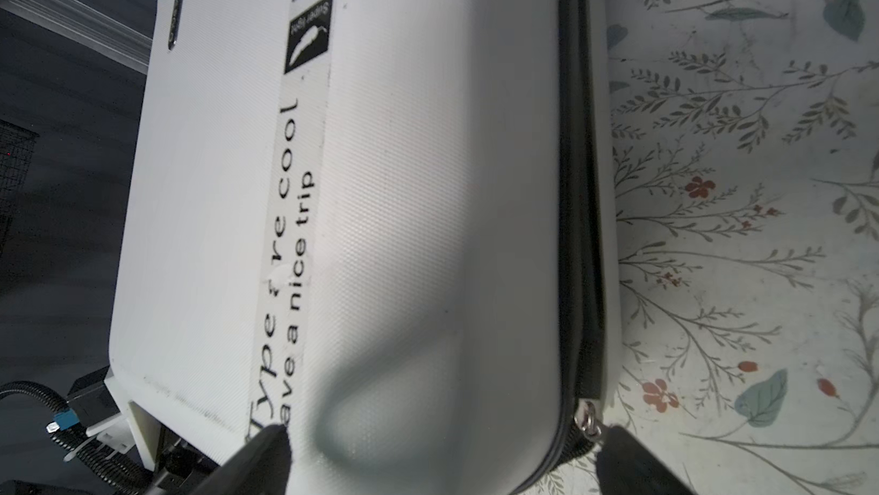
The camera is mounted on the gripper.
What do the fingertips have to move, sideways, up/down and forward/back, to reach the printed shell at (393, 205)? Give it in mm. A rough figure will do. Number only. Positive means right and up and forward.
-12, 51, 31
